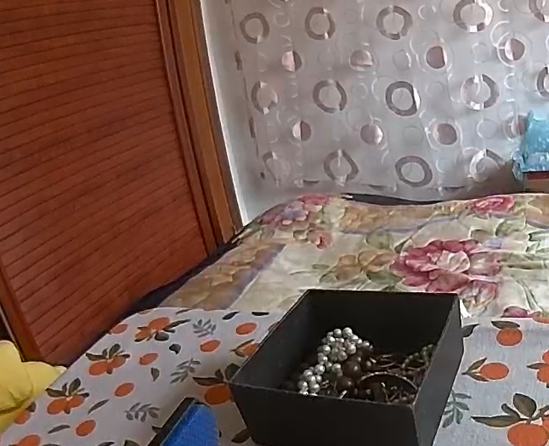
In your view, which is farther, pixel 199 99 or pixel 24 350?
pixel 199 99

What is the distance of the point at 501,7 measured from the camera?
69.80 inches

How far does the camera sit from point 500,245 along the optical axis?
116.3cm

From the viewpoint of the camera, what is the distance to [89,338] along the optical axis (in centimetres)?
112.2

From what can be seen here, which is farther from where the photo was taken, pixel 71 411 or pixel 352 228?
pixel 352 228

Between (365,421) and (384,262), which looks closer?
(365,421)

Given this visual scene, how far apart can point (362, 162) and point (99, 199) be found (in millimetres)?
1365

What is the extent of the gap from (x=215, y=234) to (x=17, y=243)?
0.70m

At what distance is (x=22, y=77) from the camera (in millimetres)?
975

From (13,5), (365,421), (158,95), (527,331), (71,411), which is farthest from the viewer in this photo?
(158,95)

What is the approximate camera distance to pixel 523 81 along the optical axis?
1.85 m

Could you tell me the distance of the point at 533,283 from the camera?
95.7 cm

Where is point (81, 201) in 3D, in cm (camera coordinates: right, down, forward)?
(-44.5, -5.2, 113.3)

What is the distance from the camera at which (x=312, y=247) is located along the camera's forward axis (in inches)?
54.54

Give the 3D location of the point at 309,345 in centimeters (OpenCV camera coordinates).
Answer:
(2.7, 9.9, 41.9)

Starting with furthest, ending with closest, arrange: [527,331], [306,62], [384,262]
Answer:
[306,62] → [384,262] → [527,331]

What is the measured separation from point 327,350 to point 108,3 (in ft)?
3.68

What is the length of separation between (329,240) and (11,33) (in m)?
0.96

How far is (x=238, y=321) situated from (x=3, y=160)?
0.70m

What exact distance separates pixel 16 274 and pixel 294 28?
5.409 feet

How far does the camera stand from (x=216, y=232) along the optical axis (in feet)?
5.21

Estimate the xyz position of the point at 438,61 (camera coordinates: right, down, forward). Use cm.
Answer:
(63.0, -66.0, 196.3)

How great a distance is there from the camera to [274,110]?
2.37m
